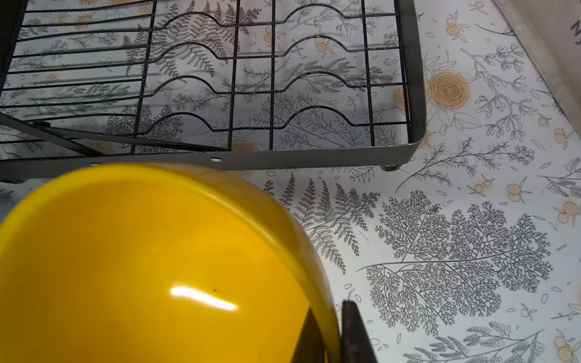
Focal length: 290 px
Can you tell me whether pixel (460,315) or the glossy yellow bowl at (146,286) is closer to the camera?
the glossy yellow bowl at (146,286)
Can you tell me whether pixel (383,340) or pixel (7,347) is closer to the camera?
pixel (7,347)
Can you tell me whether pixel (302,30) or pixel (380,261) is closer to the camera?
pixel (380,261)
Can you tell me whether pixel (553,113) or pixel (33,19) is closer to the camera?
pixel (553,113)
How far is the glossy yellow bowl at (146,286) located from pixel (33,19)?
~40.4 cm
